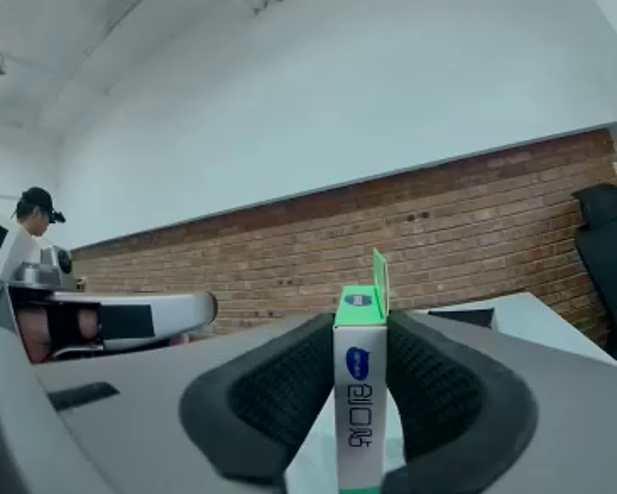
Operator: Tell me the distance from the viewpoint to point column 474, row 75.
A) 0.795 metres
B) 0.186 metres
C) 0.384 metres
D) 1.646 metres
Robot: A
Operator: From the camera's point of view, is point column 168, row 142 or point column 257, row 181 farther away?
A) point column 168, row 142
B) point column 257, row 181
Robot: A
Operator: Straight-line distance, point column 168, row 142 to point column 474, row 75?
A) 1.946 metres
B) 4.211 metres
Robot: A
